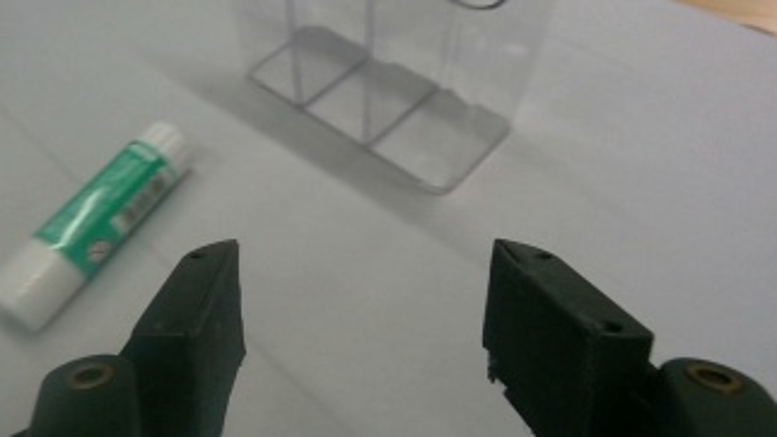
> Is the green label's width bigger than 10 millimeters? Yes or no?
yes
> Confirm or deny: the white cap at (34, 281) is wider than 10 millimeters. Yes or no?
yes
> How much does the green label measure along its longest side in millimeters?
about 53 millimeters
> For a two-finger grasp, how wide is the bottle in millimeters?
about 24 millimeters
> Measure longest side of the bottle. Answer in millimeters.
about 94 millimeters
